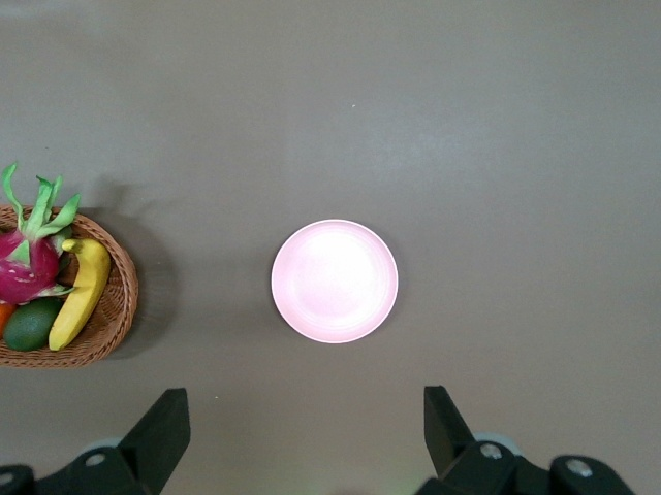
**Question:** If only the right half of the picture were kept, would the banana at pixel (93, 257) be cropped out?
[A] no [B] yes
**Answer:** B

**Question:** Is the banana at pixel (93, 257) closer to the image's right edge than to its left edge?
[A] yes [B] no
**Answer:** B

**Question:** In a 1x2 grid whose cells are indexed by decreasing x, which cell contains the wicker basket at pixel (108, 324), column 0 or column 1?
[A] column 0 [B] column 1
**Answer:** B

